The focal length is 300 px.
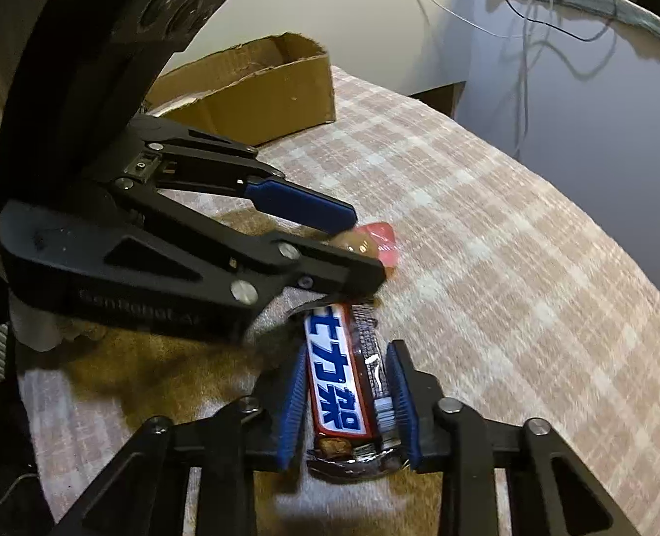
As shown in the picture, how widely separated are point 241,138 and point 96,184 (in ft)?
0.55

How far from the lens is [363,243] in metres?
0.14

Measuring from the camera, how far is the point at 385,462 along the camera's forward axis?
91 millimetres

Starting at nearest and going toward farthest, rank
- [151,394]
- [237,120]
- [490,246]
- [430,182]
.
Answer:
[151,394], [490,246], [430,182], [237,120]

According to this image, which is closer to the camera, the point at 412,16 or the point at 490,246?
the point at 490,246

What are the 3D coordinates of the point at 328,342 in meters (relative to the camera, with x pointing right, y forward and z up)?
(-0.001, 0.111, -0.028)

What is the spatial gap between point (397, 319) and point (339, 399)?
51 mm

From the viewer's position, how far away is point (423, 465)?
0.06 meters

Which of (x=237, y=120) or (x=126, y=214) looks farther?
(x=237, y=120)

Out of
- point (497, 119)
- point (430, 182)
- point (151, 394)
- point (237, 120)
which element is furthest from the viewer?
point (497, 119)

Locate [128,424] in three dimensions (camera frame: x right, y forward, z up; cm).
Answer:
(-10.7, 11.7, -8.1)

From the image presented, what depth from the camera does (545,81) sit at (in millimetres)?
382

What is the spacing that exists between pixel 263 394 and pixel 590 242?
19.9 cm

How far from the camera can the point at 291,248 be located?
101mm

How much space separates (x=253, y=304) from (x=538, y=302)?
0.13 meters

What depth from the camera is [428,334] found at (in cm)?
12.8

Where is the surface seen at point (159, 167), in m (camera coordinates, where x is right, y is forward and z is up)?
(-0.072, 0.107, 0.042)

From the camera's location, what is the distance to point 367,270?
0.400 ft

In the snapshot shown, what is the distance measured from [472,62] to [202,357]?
2.406ft

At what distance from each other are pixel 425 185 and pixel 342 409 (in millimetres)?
143

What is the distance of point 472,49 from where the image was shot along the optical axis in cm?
48.4

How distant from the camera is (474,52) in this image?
19.05 inches

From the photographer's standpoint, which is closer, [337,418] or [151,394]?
[337,418]
